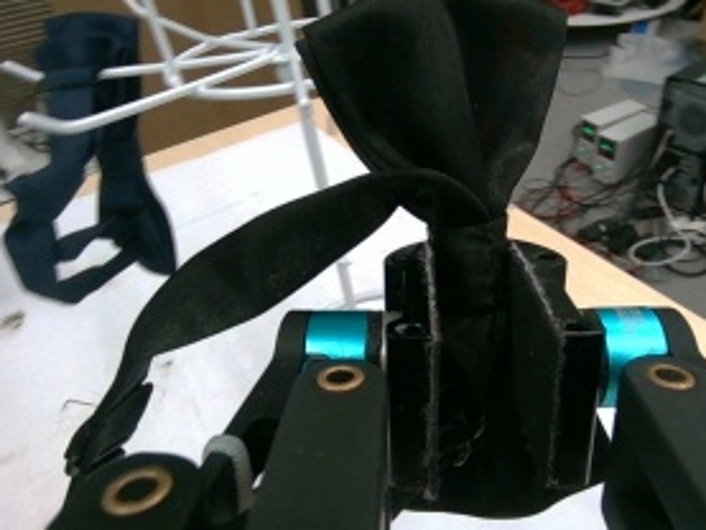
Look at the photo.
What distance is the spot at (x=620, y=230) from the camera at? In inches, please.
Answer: 54.7 in or so.
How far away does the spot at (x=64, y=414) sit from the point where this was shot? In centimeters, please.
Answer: 37.7 cm from the camera.
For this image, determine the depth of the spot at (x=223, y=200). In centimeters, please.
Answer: 56.6 cm.
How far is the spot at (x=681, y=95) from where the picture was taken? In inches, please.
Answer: Maybe 50.8 in.
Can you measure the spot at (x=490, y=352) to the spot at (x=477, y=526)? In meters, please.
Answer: ~0.212 m
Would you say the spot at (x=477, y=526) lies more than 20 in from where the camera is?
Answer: no
